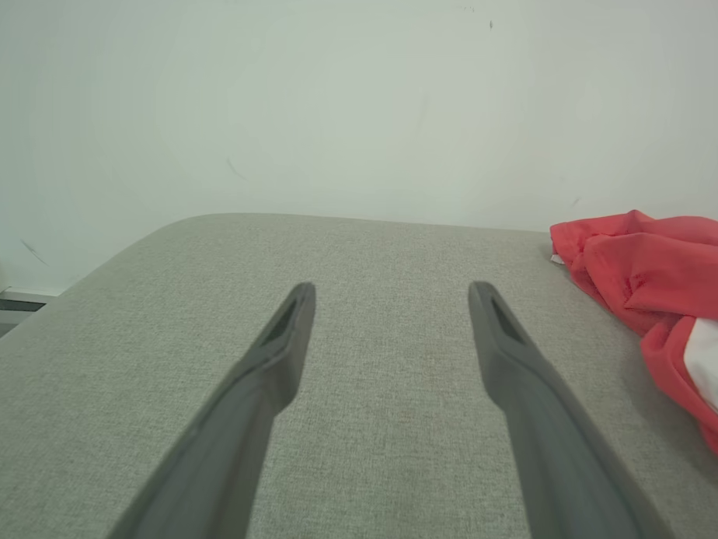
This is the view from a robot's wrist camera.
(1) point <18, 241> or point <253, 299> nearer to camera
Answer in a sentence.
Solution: That would be point <253, 299>.
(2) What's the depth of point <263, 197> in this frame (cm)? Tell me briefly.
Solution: 66.9 centimetres.
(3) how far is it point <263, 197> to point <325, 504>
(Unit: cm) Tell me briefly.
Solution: Estimated: 55.8 centimetres.
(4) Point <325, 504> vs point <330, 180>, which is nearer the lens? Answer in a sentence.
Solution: Point <325, 504> is closer.
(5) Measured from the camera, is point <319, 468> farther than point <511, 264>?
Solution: No
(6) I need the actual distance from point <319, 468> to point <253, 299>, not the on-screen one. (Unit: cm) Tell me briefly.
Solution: About 16.5 centimetres, straight-line.
